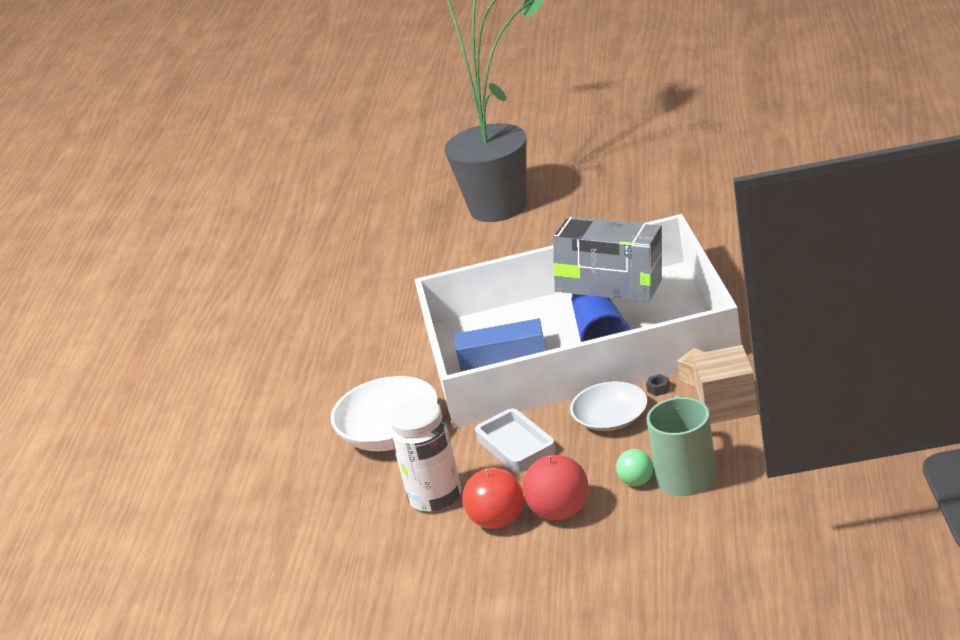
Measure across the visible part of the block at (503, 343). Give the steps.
True size: about 11.6 cm
Opposite edges: (456, 352), (543, 336)
Apparent size = sqrt((543 - 456)^2 + (352 - 336)^2) = 88 px
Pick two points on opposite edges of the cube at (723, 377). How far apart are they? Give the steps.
True size: about 8.5 cm
Opposite edges: (718, 350), (732, 419)
Apparent size = sqrt((732 - 718)^2 + (419 - 350)^2) = 70 px
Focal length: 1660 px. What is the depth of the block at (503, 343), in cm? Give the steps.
Distance from the camera = focal length * true size / apparent size = 1660 * 11.6 / 88 = 218.8 cm
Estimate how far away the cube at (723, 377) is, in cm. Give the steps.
Distance from the camera = focal length * true size / apparent size = 1660 * 8.5 / 70 = 201.6 cm
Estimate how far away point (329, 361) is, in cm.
227.8
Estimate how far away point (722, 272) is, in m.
2.287
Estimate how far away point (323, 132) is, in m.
2.913
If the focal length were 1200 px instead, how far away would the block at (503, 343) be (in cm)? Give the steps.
Distance from the camera = focal length * true size / apparent size = 1200 * 11.6 / 88 = 158.2 cm
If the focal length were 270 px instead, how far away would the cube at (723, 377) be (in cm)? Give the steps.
Distance from the camera = focal length * true size / apparent size = 270 * 8.5 / 70 = 32.8 cm
